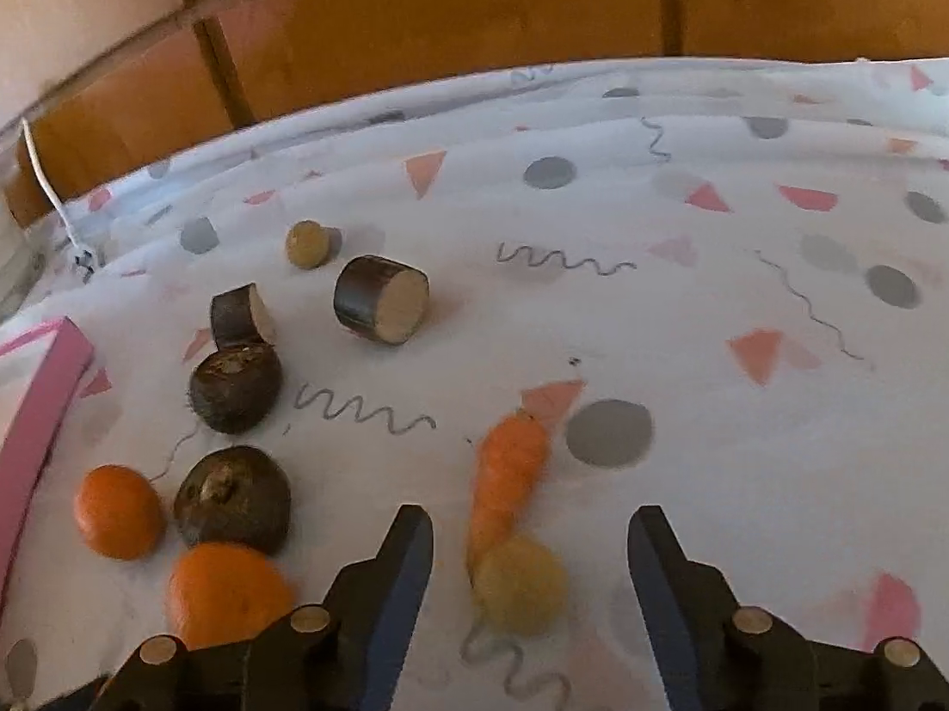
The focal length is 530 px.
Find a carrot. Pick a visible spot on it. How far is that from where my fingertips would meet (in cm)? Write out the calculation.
Where the fingertips would meet: at (534, 521), depth ≈ 12.9 cm
Carrot: at (514, 450), depth ≈ 16.5 cm
Ahead = object depth - fingertip depth = 16.5 - 12.9 = 3.6 cm
Right of the fingertips ≈ -0.6 cm
Down from the fingertips ≈ -1.3 cm
Total distance = √(ahead² + right² + down²) = √(3.6² + (-0.6)² + (-1.3)²) = 3.9 cm
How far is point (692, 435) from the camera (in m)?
0.175
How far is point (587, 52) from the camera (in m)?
0.372
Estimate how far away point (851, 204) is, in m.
0.255
